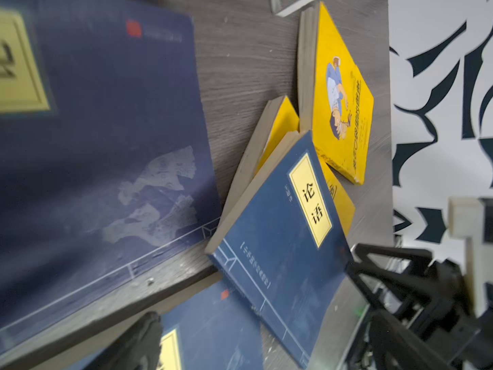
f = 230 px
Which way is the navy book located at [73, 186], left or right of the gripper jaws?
Pretty sure it's left.
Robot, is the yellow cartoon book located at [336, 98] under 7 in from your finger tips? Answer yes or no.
no
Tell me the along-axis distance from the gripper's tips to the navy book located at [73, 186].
That'd be 0.034 m.
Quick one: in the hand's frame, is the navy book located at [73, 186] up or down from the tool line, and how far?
The gripper should go 0.045 m up.
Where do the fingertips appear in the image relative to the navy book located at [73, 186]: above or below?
The fingertips appear below the navy book located at [73, 186] in the image.
